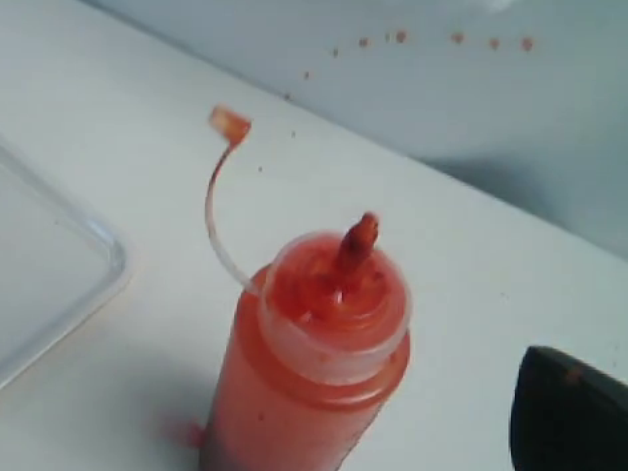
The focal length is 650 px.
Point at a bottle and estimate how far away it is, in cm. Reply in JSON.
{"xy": [315, 361], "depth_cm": 23.0}
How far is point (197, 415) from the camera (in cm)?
38.2
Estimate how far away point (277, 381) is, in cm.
24.1
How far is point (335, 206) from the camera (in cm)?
50.0
